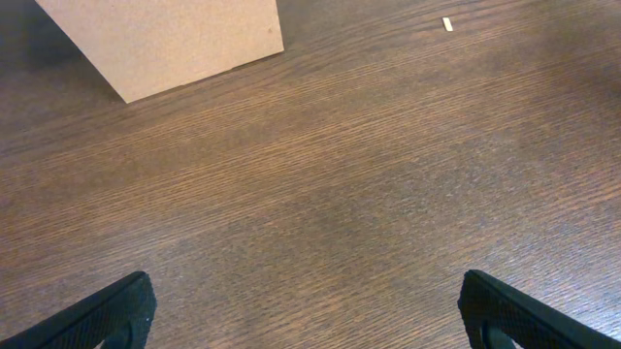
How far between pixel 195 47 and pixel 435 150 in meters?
0.19

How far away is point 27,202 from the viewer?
8.30 inches

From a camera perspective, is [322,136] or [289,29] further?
[289,29]

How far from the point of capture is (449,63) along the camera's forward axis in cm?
25.0

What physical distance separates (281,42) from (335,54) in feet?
0.15

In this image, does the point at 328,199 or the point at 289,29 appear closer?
the point at 328,199

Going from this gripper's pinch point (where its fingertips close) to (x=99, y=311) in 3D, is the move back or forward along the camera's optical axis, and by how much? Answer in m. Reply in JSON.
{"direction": "back", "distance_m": 0.024}

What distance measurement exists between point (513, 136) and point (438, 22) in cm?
12.3

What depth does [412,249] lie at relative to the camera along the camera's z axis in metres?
0.18

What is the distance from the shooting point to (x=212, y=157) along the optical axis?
8.67 inches

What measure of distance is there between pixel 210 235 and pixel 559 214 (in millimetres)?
213

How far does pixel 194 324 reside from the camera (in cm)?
17.1

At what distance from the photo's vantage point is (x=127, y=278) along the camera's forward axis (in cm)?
8.5

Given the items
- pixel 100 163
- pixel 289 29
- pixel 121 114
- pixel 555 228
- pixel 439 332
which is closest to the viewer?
pixel 439 332

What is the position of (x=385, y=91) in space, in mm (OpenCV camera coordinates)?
(56, -64, 240)

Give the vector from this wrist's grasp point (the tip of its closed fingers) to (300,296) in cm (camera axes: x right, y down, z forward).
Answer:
(-0.5, 3.4, 8.0)

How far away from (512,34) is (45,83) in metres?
0.40

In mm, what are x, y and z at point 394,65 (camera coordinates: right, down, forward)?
(66, -88, 252)

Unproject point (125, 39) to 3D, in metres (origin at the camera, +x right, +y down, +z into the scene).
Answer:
(-0.123, -0.090, 0.206)

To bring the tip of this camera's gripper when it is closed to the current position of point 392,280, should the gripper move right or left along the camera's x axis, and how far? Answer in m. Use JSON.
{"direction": "right", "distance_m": 0.046}

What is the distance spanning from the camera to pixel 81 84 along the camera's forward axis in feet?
0.85

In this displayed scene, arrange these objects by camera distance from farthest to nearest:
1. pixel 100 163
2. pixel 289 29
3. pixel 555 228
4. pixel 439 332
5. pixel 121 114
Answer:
pixel 289 29
pixel 121 114
pixel 100 163
pixel 555 228
pixel 439 332

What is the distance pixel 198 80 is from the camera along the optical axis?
255 millimetres

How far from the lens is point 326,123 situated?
0.750 ft

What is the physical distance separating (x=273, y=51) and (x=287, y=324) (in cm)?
20.4

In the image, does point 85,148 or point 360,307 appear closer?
point 360,307

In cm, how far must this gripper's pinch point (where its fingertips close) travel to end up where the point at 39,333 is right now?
6.2
